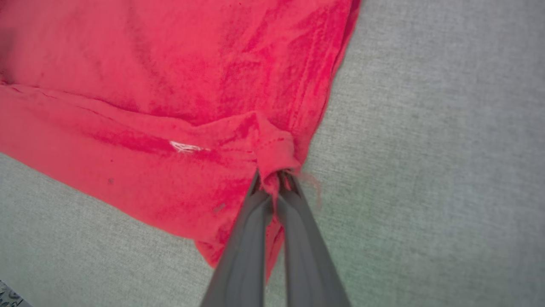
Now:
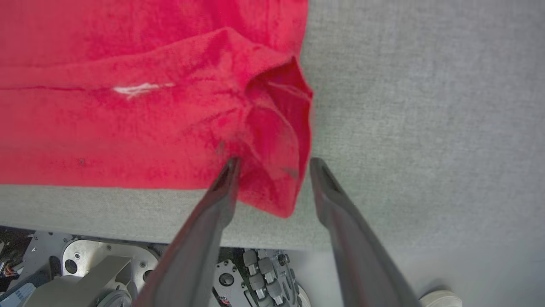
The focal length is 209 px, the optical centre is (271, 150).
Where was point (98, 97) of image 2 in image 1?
moved
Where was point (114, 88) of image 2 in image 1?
moved
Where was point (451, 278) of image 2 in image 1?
out of view
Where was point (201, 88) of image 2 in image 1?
moved
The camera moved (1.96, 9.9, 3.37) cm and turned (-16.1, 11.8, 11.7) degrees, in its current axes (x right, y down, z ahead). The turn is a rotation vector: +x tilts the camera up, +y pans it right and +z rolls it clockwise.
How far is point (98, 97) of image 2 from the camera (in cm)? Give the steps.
Match in image 1: it moved, so can't triangulate
Depth: about 10.0 cm
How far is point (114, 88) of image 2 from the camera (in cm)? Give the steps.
Match in image 1: it moved, so can't triangulate
Depth: about 9.8 cm
